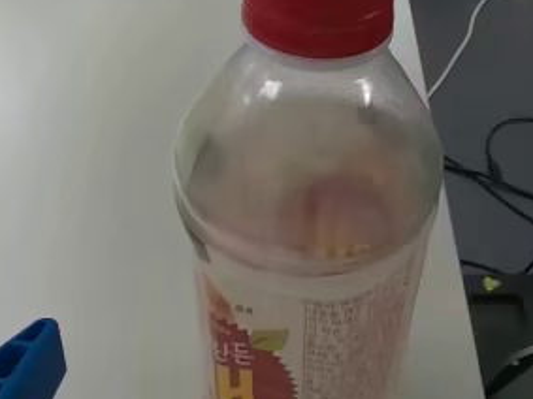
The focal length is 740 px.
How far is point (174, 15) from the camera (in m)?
0.499
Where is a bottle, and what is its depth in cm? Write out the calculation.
Position in the image: (309, 192)
Opposite edges: (176, 176), (428, 233)
Span in the image = √((428 - 176)² + (233 - 176)²) = 258 px
Physical span ≈ 6.2 cm
Distance = focal length · physical span / span in the image = 740 · 6.2 / 258 = 17.8 cm
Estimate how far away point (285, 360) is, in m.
0.196
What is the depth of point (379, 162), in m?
0.164
